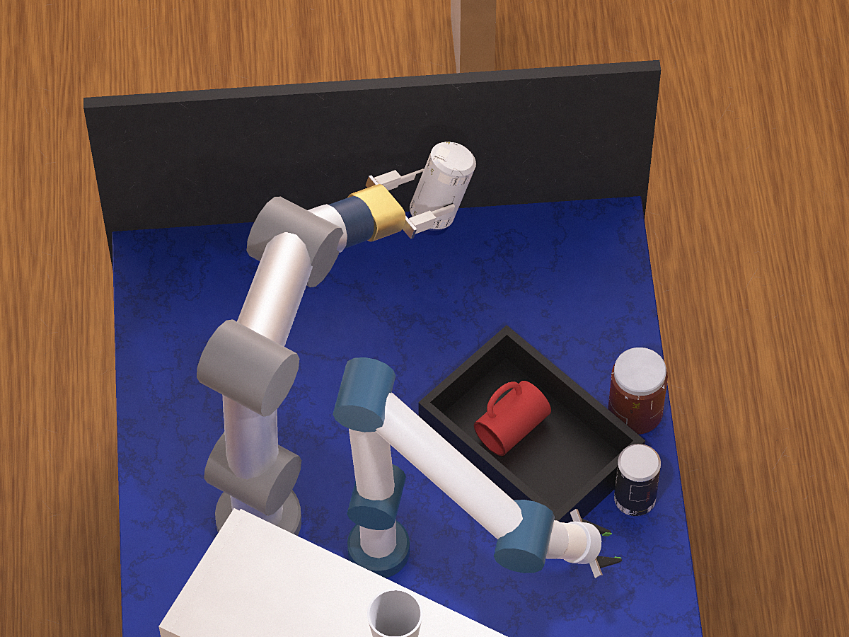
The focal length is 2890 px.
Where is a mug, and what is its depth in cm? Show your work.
Position in the image: (511, 416)
Opposite edges: (481, 440), (538, 388)
Apparent span = sqrt((538 - 481)^2 + (440 - 388)^2) = 77 px
Actual span: about 12.4 cm
Depth = focal length * actual span / apparent span = 2890 * 12.4 / 77 = 465.4 cm
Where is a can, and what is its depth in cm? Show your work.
Position in the image: (637, 480)
Opposite edges: (616, 477), (658, 482)
Apparent span = sqrt((658 - 616)^2 + (482 - 477)^2) = 42 px
Actual span: about 6.4 cm
Depth = focal length * actual span / apparent span = 2890 * 6.4 / 42 = 440.4 cm
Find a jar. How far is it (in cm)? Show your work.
Position in the image: (638, 389)
Opposite edges: (632, 430), (643, 347)
Apparent span = sqrt((643 - 632)^2 + (430 - 347)^2) = 84 px
Actual span: about 13.9 cm
Depth = focal length * actual span / apparent span = 2890 * 13.9 / 84 = 478.2 cm
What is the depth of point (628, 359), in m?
4.508
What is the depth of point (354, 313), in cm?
471.3
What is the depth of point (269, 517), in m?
4.433
